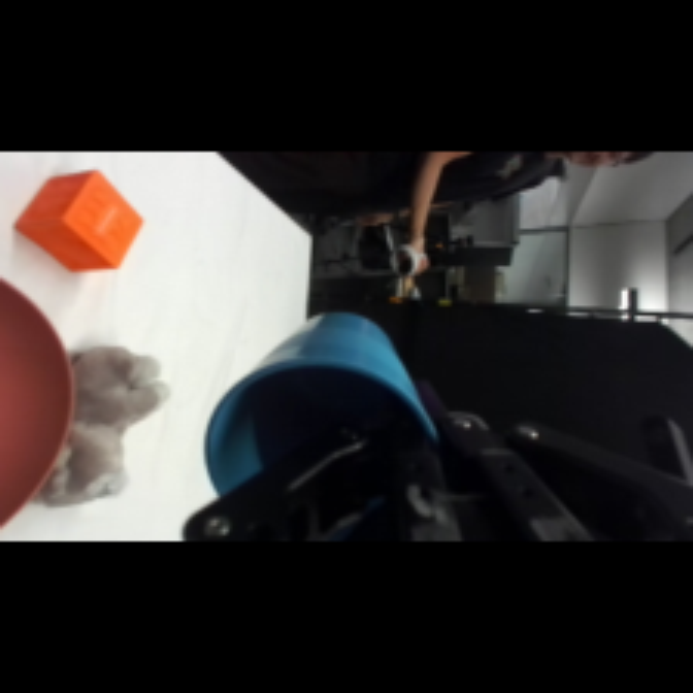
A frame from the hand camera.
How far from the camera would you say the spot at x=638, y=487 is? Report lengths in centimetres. Looks like 9.1 centimetres.
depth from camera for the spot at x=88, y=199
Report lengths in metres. I'd estimate 0.283 metres.
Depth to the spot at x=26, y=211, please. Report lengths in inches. Roughly 11.2 inches from the viewpoint.
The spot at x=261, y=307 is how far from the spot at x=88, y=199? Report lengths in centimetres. About 33.2 centimetres, straight-line.
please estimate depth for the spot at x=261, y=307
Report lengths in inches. It's roughly 23.9 inches from the lens.
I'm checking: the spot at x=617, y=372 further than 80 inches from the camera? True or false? False.
